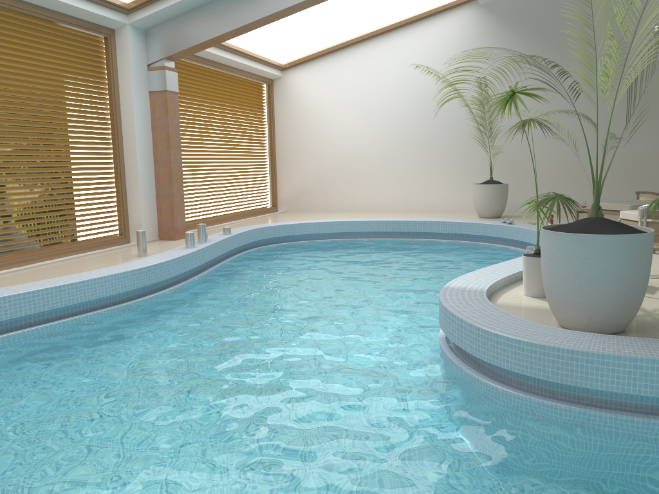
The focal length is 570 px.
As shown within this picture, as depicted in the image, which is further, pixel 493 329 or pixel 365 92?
pixel 365 92

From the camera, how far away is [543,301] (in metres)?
4.42

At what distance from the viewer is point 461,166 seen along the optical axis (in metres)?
11.9

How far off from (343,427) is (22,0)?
6253 mm

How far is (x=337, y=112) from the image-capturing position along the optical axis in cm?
1258

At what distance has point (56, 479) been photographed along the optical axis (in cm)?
251

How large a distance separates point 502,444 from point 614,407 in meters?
0.81

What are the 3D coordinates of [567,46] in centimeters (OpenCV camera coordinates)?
(456, -385, 1095)

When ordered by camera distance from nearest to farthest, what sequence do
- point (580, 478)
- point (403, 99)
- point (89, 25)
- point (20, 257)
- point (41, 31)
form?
1. point (580, 478)
2. point (20, 257)
3. point (41, 31)
4. point (89, 25)
5. point (403, 99)

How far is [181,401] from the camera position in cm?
333

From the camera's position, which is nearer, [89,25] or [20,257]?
[20,257]

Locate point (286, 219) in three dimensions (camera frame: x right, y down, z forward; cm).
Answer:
(-87, -57, 1158)

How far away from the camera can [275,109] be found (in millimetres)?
13040

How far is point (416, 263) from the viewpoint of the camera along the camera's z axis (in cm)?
766

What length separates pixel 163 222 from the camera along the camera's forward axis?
28.2 feet

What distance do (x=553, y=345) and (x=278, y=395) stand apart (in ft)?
5.18

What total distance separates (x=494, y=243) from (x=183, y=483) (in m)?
7.66

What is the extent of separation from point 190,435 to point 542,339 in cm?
199

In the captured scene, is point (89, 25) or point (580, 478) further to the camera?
point (89, 25)

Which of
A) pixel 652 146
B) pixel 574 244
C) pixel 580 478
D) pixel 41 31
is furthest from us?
pixel 652 146

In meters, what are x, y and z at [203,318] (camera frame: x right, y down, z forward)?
(-1.13, 0.64, 5.13)

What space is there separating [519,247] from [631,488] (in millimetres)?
6750

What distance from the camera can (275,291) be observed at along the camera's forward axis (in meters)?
6.17
